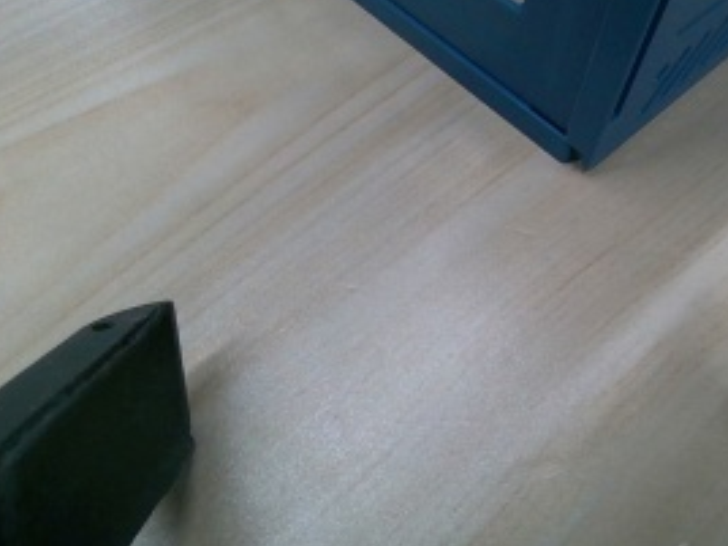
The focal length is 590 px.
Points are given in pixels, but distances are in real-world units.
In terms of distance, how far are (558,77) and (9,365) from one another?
0.112 m

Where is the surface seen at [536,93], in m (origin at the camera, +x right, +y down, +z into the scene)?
(0.034, -0.035, 0.114)

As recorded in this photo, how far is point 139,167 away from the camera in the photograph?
0.128 metres

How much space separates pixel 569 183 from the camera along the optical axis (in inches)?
4.66

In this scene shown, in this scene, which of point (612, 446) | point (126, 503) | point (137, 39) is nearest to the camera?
point (126, 503)

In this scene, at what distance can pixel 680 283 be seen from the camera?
0.106 meters

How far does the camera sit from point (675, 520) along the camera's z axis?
8.8 cm

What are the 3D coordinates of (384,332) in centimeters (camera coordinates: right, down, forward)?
(0.4, 1.1, 10.6)

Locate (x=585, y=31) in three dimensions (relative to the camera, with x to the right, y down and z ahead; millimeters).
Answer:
(37, -40, 95)

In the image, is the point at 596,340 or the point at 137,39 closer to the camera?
the point at 596,340

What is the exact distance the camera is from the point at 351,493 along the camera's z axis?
9.4 cm

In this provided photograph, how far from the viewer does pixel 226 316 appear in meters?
0.110

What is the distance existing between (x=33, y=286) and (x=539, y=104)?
104 millimetres

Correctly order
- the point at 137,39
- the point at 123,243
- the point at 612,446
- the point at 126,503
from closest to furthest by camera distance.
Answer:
1. the point at 126,503
2. the point at 612,446
3. the point at 123,243
4. the point at 137,39

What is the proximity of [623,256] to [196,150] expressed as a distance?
9.0 centimetres

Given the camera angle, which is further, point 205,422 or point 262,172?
point 262,172

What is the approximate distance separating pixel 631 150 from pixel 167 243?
0.097 meters

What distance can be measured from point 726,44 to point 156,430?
13.4 centimetres

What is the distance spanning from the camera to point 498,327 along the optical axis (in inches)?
4.14

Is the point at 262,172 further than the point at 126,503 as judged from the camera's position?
Yes

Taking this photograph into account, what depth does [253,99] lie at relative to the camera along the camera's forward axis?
135 millimetres

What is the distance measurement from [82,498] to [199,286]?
5.4 centimetres

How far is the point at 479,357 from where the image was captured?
10.3cm
